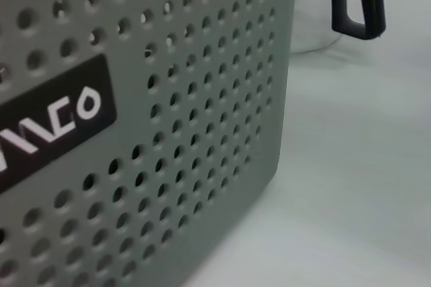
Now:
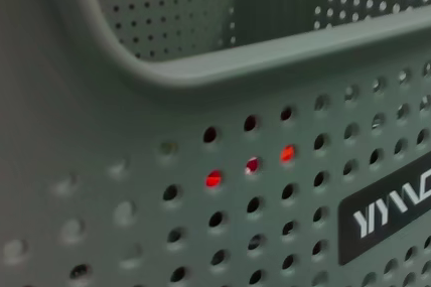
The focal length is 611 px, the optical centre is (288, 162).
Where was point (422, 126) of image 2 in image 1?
[30, 47]
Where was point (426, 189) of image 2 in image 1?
[63, 123]
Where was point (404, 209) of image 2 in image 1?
[32, 150]
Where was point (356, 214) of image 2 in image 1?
out of view
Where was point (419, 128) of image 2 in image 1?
[26, 50]
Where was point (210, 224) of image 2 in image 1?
out of view
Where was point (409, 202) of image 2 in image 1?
[38, 141]
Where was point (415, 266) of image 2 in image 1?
[74, 212]
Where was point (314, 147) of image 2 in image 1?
out of view
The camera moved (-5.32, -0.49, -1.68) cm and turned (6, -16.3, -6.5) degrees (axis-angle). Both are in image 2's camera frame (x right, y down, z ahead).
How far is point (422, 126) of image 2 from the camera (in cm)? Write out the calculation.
Match in image 1: (30, 47)
Lens distortion: small
With the camera's turn undone = (30, 47) rotated by (-6, 16.3, 6.5) degrees = (229, 102)
Disparity in x = 229 - 422 = -193 px
Pixels from centre = 229 - 288 = -59 px
Depth = (focal length × move right - pixels from centre × move ahead) / disparity = (611 × (-5.32) - (-59) × (-1.68)) / (-193) = (-3250.52 - 99.12) / (-193) = -3349.64 / (-193) = 17.4 cm
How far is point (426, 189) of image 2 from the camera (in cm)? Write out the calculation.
Match in image 1: (63, 123)
Lens distortion: small
With the camera's turn undone = (63, 123) rotated by (-6, 16.3, 6.5) degrees = (248, 174)
Disparity in x = 248 - 426 = -178 px
Pixels from centre = 248 - 288 = -40 px
Depth = (focal length × move right - pixels from centre × move ahead) / disparity = (611 × (-5.32) - (-40) × (-1.68)) / (-178) = (-3250.52 - 67.2) / (-178) = -3317.72 / (-178) = 18.6 cm
